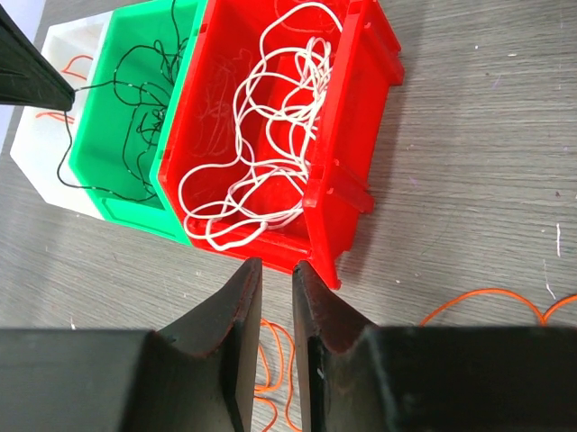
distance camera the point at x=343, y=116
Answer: It's about 207 mm away.
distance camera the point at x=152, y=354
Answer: It's about 38 mm away.
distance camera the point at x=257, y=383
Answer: It's about 274 mm away.
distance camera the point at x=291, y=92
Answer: It's about 288 mm away.
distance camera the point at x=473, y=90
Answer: It's about 237 mm away.
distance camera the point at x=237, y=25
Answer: It's about 277 mm away.
